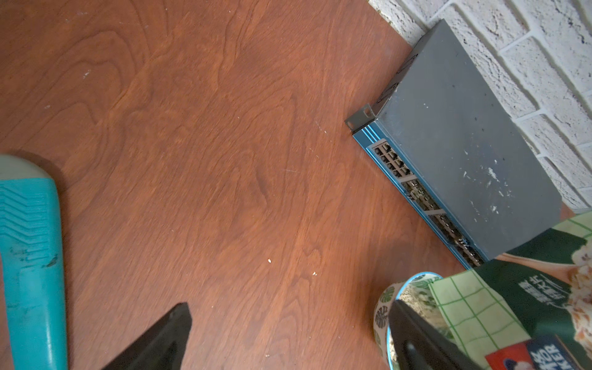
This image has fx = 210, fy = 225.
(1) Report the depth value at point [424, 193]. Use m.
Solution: roughly 0.294 m
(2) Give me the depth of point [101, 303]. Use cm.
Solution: roughly 16.3 cm
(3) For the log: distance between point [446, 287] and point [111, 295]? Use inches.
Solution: roughly 12.3 in
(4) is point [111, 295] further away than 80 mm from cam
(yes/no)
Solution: yes
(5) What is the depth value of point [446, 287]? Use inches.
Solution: roughly 8.7 in
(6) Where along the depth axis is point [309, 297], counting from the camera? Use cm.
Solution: roughly 23.0 cm
